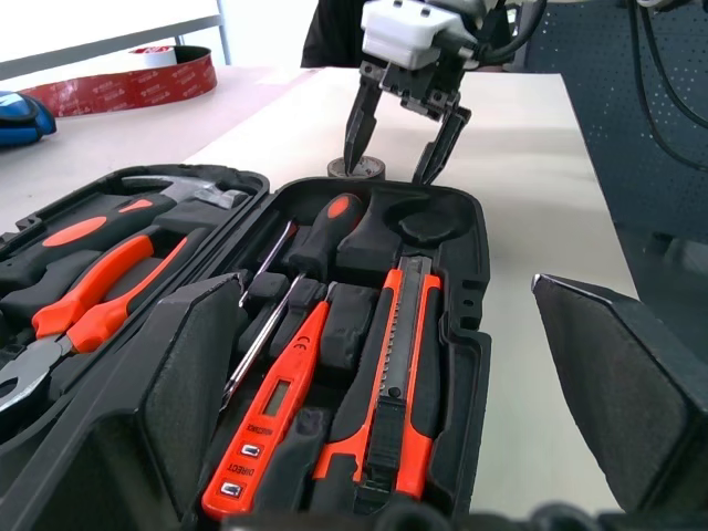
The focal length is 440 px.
depth of the utility knife at x=396, y=383 (cm) = 17.3
the surface at x=309, y=261 camera range (cm) = 23.9
depth of the surface at x=159, y=310 (cm) = 7.5
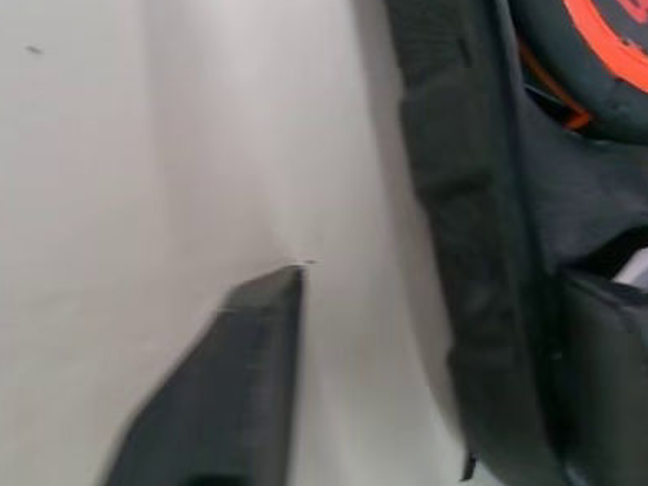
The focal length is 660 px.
depth of the surface at x=332, y=375 (cm) = 10.2
the surface at x=509, y=281 camera range (cm) = 9.7
depth of the surface at x=584, y=40 (cm) = 10.1
